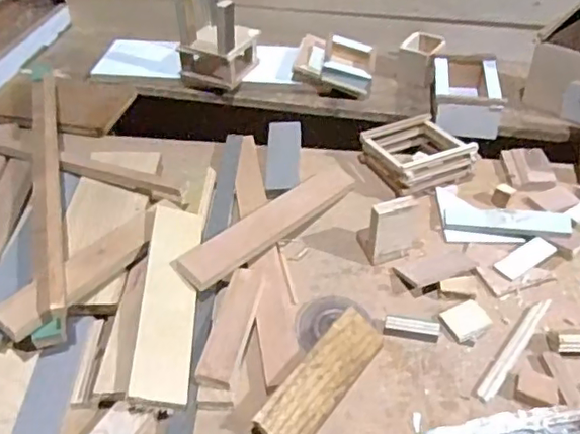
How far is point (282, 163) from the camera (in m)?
0.82
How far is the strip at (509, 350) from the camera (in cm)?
60.7
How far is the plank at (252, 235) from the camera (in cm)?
70.8
